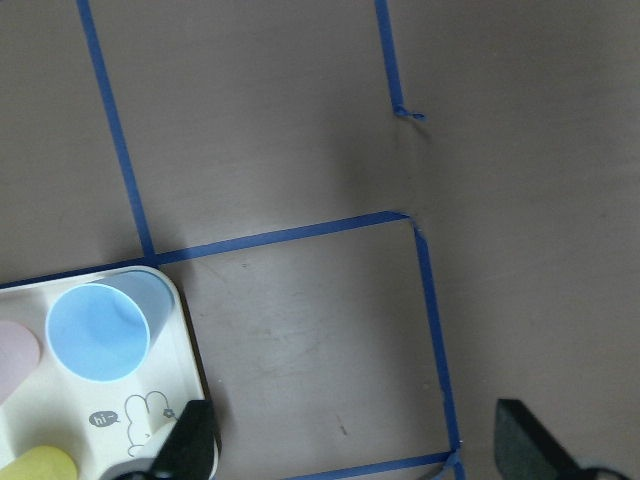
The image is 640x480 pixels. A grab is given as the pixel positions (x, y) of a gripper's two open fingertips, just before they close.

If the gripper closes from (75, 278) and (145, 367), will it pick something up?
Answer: Yes

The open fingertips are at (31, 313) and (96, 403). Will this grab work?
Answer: No

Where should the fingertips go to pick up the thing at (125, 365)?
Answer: [[77, 277], [151, 363]]

